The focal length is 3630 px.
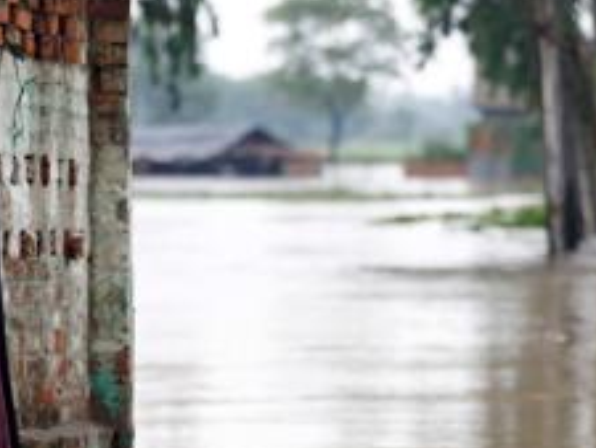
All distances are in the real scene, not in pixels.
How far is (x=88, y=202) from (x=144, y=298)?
2358 centimetres

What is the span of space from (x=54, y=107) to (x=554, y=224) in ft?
130

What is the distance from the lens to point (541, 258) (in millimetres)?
49994

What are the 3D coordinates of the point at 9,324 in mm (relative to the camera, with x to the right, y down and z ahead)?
(-989, 345, 12458)

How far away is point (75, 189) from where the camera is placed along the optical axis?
13.6 metres

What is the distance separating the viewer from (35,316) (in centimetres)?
1288

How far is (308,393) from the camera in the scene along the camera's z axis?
78.5 feet

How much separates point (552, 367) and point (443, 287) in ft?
43.4

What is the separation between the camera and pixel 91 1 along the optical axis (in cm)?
1385

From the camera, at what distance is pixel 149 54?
3874 centimetres

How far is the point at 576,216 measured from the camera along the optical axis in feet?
178

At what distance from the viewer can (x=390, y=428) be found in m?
21.3

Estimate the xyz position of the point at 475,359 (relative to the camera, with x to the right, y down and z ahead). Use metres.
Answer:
(1.35, 1.02, 27.47)

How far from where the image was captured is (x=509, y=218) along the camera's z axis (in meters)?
68.6

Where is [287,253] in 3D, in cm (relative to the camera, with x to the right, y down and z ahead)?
(-15, 41, 5105)
